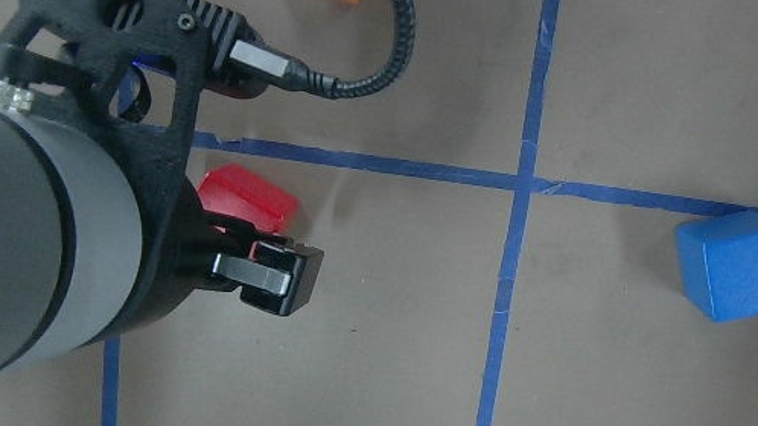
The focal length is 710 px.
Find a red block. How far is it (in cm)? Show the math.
Pixel: (230, 189)
Edge pixels: (204, 178), (290, 221)
Span in the image = √((290 − 204)² + (221 − 178)²) = 96 px
Actual span ≈ 5.2 cm
Distance = focal length × actual span / span in the image = 710 × 5.2 / 96 = 38.5 cm
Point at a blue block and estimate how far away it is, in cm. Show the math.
Pixel: (735, 257)
Edge pixels: (728, 216), (745, 316)
Span in the image = √((745 − 728)² + (316 − 216)²) = 101 px
Actual span ≈ 6.2 cm
Distance = focal length × actual span / span in the image = 710 × 6.2 / 101 = 43.6 cm
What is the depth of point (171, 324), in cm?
45.5
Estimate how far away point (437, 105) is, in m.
0.429
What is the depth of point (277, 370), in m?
0.463
